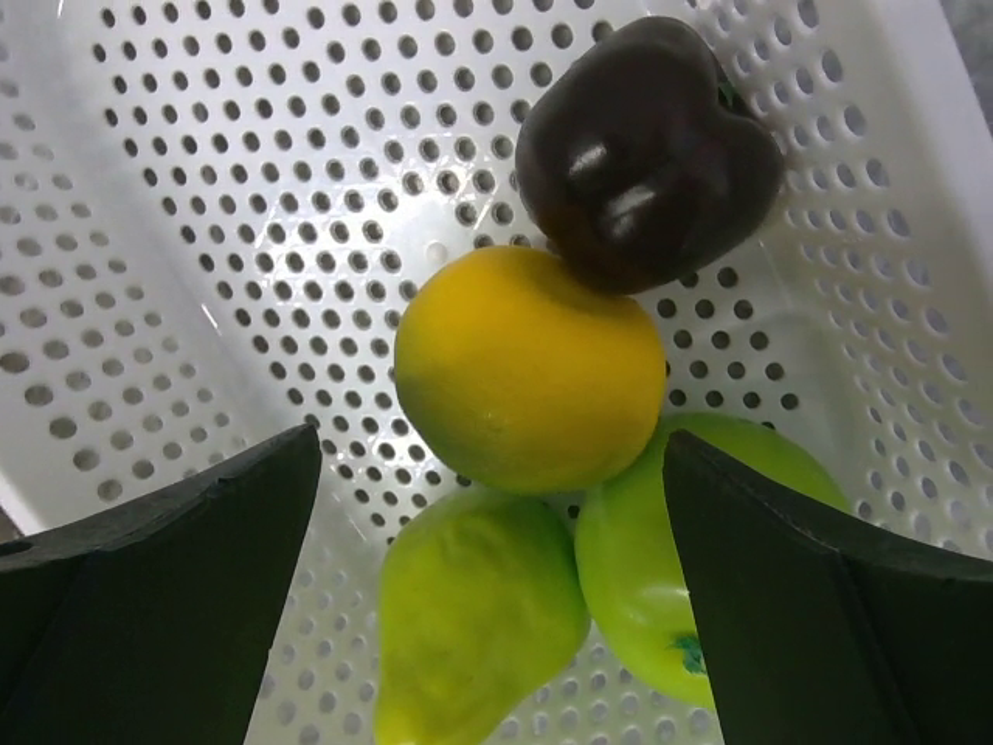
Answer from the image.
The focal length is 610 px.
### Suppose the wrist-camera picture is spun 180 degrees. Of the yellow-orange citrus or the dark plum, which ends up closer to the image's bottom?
the dark plum

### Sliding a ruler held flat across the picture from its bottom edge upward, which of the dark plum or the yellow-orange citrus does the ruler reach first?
the yellow-orange citrus

